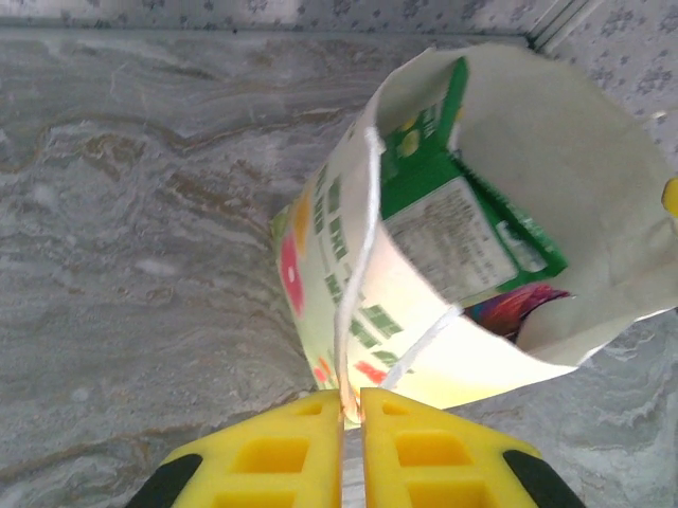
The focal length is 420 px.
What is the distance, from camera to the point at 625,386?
0.526 m

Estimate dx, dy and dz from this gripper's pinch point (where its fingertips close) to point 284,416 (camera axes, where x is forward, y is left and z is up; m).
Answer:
(-0.017, 0.012, 0.005)

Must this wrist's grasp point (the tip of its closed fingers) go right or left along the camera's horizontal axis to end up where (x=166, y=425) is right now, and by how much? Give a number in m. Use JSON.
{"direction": "left", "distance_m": 0.142}

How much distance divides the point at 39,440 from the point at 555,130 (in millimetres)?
424

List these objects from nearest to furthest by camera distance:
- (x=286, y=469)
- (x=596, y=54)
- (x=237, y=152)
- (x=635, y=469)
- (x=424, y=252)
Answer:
1. (x=286, y=469)
2. (x=424, y=252)
3. (x=237, y=152)
4. (x=635, y=469)
5. (x=596, y=54)

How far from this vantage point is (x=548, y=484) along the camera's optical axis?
54 mm

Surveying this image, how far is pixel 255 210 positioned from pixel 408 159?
23.0cm

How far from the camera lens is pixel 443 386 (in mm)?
211

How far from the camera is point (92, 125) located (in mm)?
387

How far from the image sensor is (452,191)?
205mm

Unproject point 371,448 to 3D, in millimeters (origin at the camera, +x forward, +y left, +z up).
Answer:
(65, -4, -30)

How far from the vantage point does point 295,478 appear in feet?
0.189

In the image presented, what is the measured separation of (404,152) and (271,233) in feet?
0.717

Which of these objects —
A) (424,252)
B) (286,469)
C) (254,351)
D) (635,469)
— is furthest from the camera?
(635,469)

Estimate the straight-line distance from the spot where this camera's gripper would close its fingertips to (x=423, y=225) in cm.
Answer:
13.9

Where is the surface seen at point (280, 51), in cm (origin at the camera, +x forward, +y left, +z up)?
(50.4, 7.8, 24.8)

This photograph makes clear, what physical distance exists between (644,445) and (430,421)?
1.946 ft

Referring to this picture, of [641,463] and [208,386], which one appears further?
[641,463]

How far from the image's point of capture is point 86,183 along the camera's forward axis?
0.367m

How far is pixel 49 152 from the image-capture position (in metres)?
0.364

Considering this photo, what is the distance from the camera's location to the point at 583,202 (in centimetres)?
29.7

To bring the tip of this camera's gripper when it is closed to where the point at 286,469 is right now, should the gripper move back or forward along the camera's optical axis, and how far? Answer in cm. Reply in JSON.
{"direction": "back", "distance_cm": 2.3}

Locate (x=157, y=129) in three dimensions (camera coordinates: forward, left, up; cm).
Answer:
(41.0, 18.5, 12.4)

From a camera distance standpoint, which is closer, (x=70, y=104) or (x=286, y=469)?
(x=286, y=469)

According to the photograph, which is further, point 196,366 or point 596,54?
point 596,54

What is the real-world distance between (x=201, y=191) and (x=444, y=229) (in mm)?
277
